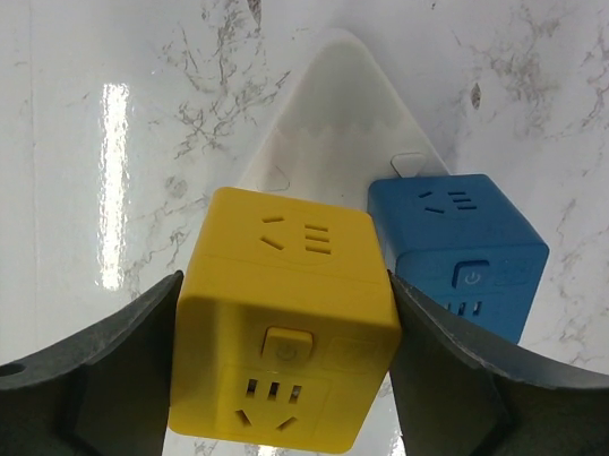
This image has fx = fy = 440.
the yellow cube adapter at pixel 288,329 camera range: 0.114 m
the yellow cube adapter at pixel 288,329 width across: 0.058 m
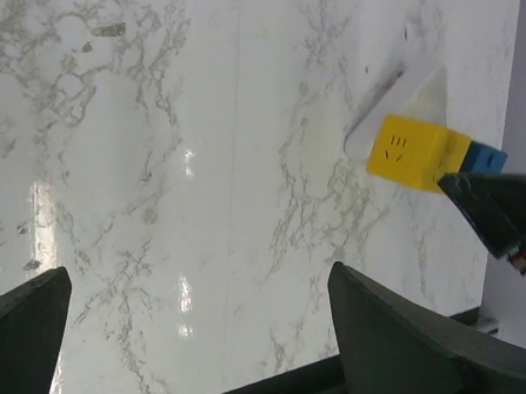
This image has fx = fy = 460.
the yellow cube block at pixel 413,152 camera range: 0.411 m
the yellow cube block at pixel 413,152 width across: 0.057 m
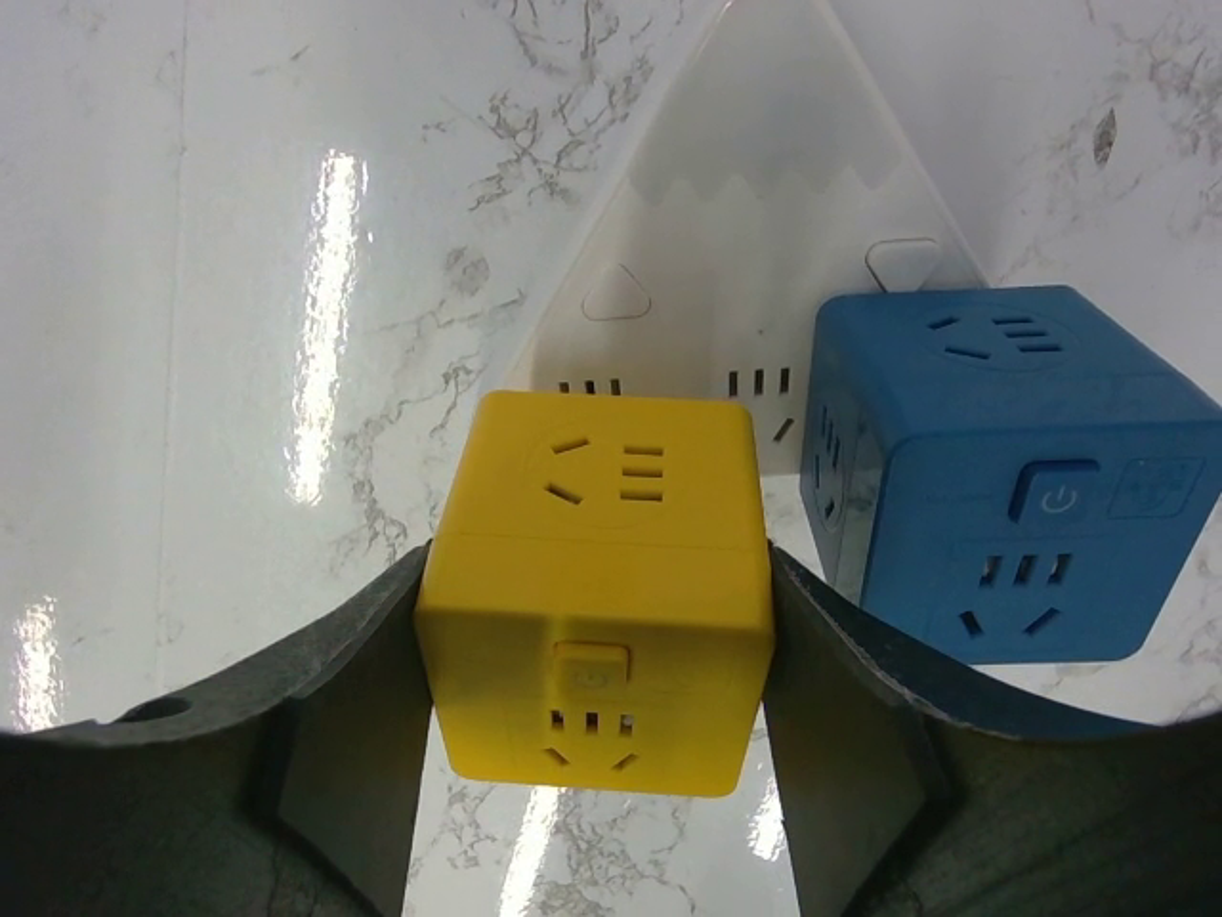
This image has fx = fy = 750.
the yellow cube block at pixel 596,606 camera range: 0.119 m
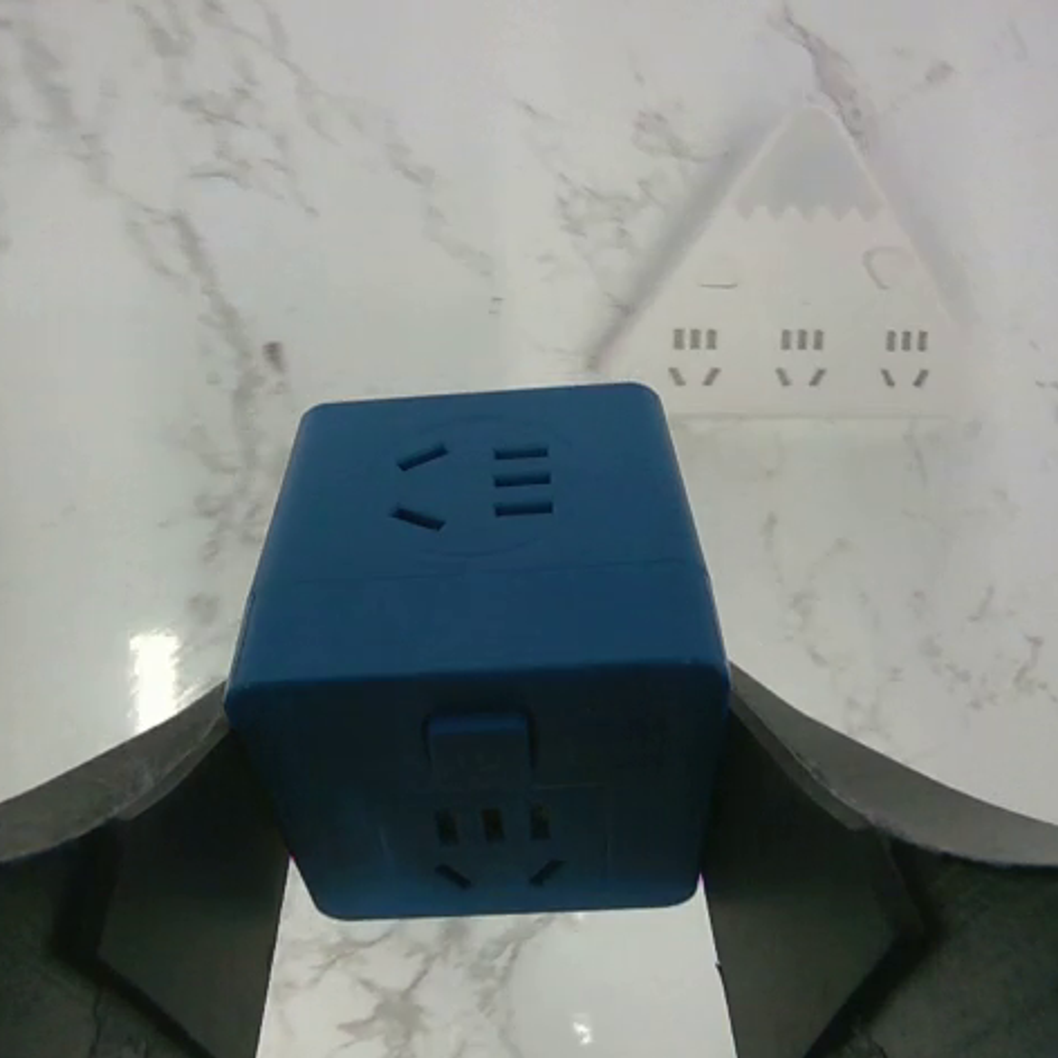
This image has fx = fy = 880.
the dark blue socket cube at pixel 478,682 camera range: 0.099 m
